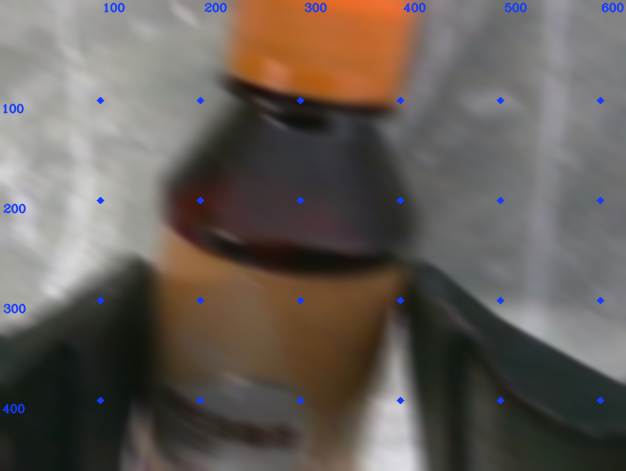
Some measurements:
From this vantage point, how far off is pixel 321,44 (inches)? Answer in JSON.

{"estimate_in": 4.3}

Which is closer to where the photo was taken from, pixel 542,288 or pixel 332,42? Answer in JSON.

{"estimate": "pixel 332,42"}

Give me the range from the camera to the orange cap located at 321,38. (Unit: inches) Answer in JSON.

{"estimate_in": 4.3}

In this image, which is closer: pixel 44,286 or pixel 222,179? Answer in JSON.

{"estimate": "pixel 222,179"}

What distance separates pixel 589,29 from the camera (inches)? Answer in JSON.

{"estimate_in": 5.1}

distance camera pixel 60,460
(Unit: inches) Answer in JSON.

{"estimate_in": 3.8}

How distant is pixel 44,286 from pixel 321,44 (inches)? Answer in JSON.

{"estimate_in": 4.0}

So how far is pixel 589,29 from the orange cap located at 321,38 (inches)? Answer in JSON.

{"estimate_in": 2.1}

